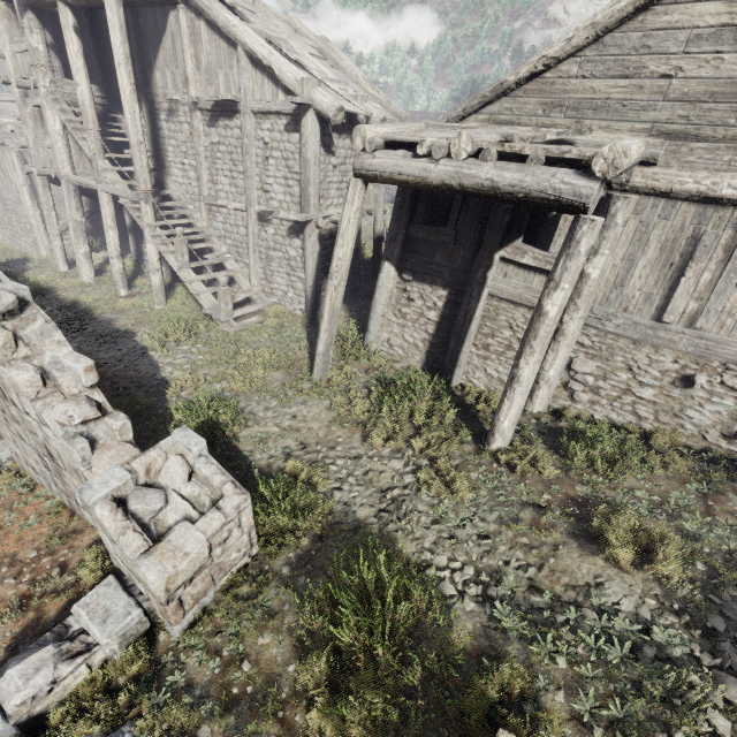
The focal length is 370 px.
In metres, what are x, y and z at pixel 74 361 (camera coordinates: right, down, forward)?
(-4.05, -0.10, 5.07)

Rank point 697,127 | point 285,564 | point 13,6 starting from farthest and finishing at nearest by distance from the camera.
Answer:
point 13,6, point 697,127, point 285,564

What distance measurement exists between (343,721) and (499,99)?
10.3 metres

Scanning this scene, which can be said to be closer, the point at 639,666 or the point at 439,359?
the point at 639,666

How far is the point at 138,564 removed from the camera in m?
3.94

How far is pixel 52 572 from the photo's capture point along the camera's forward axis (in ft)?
17.1

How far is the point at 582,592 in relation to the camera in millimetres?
4570

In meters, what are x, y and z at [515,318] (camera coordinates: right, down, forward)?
(3.36, -1.14, 8.42)

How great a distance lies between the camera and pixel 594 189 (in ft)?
17.1

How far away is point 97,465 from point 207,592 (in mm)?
2267

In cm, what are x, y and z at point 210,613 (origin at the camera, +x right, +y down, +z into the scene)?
(-199, 307, 462)

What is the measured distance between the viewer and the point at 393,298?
10344 millimetres

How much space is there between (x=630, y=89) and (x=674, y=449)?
21.5 ft

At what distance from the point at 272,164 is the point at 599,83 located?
8.78 metres

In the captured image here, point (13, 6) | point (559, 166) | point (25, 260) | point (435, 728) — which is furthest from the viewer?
point (25, 260)

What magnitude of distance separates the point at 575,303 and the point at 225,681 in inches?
318

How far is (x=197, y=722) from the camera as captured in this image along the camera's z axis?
145 inches

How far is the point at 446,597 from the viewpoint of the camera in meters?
4.66

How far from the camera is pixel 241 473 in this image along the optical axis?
703cm

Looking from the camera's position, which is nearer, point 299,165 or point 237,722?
point 237,722

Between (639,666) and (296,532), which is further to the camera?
(296,532)

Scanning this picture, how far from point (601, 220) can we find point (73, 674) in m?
8.47

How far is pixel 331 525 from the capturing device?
5789 millimetres
